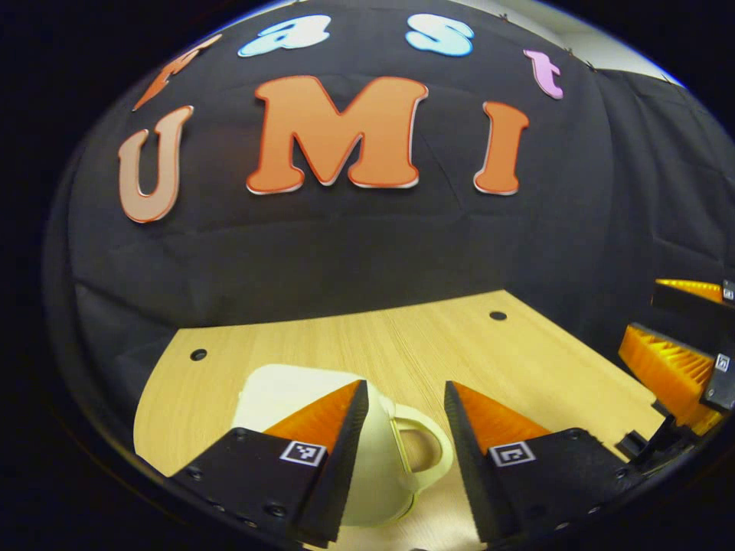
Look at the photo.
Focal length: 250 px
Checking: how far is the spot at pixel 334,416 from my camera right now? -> 9.8 centimetres.
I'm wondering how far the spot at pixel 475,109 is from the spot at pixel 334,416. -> 70.1 centimetres.
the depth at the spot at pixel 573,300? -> 67.8 centimetres.
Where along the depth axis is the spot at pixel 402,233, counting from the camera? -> 59.3 centimetres.
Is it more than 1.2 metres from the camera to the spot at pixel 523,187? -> No.
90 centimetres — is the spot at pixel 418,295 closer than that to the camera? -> Yes.
